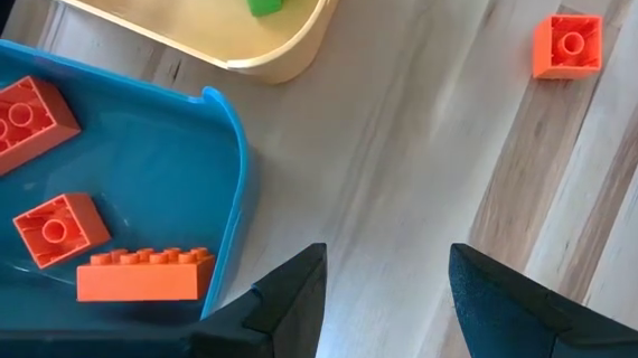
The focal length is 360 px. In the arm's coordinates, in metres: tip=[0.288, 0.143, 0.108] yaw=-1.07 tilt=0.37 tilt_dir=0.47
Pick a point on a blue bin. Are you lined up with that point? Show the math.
Blue bin: pixel (147, 186)
Spot straight below the gripper: (375, 232)
Offset right in the image ≈ -0.143 m
Offset up in the image ≈ 0.030 m
Image right, in the arm's axes = (cos(yaw), sin(yaw)) = (cos(-1.07), sin(-1.07)) = (0.480, -0.877)
Image up, in the arm's axes = (-sin(yaw), cos(yaw)) = (0.877, 0.480)
Move = offset right · image right + offset up · image up = -0.143 · (0.480, -0.877) + 0.030 · (0.877, 0.480) = (-0.042, 0.140) m
New position = tip + move = (0.288, 0.143) + (-0.042, 0.140) = (0.246, 0.283) m
Distance to move = √((-0.042)² + 0.140²) = 0.146 m
Lined up (within 0.02 m)? 0.146 ≥ 0.02, so no
